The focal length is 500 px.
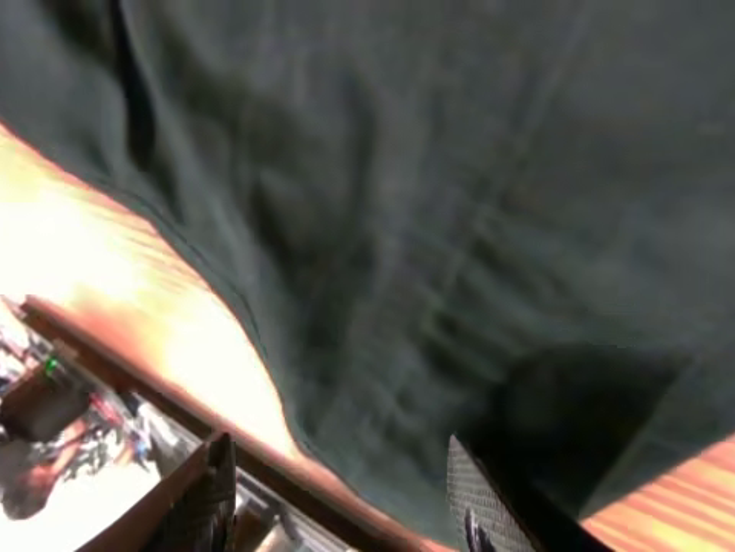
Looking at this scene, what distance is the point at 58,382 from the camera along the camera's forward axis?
386 mm

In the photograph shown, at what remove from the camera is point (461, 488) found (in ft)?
0.294

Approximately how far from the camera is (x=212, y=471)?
0.074m

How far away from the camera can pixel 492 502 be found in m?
0.071

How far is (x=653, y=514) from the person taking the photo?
0.123 m

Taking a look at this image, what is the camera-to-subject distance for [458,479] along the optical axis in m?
0.091

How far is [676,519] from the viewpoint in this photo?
119mm
